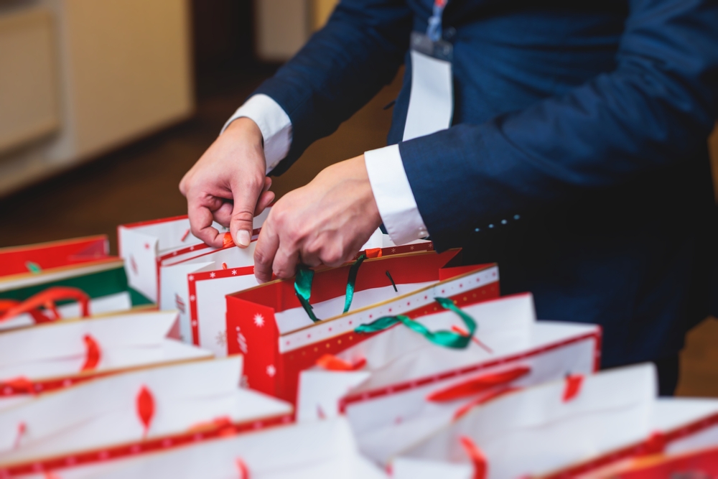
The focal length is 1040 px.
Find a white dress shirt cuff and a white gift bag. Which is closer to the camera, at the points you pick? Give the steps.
White dress shirt cuff: at (394, 194), depth ≈ 91.0 cm
White gift bag: at (444, 373), depth ≈ 81.5 cm
Depths: 81.5 < 91.0
Closer to the camera: white gift bag
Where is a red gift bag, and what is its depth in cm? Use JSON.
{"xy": [373, 297], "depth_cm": 98.3}
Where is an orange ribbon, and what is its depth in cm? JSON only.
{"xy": [478, 385], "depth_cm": 82.7}
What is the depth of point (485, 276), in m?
0.945
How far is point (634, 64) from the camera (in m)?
0.869
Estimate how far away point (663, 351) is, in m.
1.058
